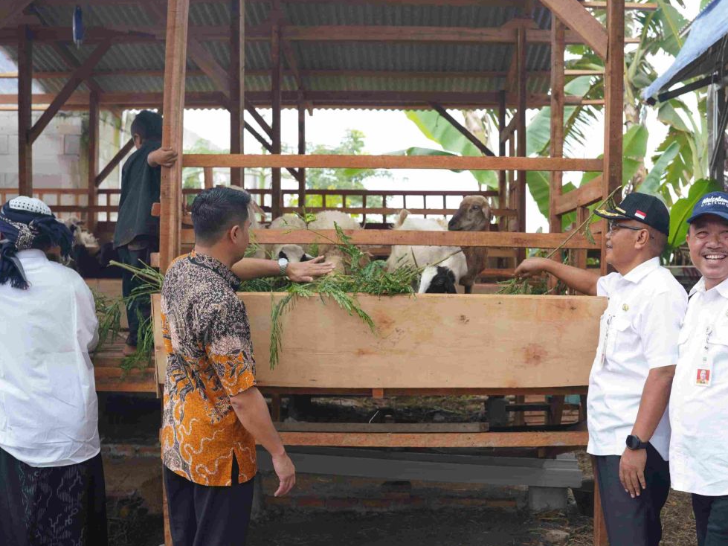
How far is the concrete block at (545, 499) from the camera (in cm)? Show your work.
Edges: (527, 499), (568, 499)
Actual span ≈ 32.5 cm
Span in the image = 568 − 527 = 41 px
Focal length ≈ 730 px
Distance = focal length × actual span ÷ span in the image = 730 × 32.5 ÷ 41 = 578.7 cm
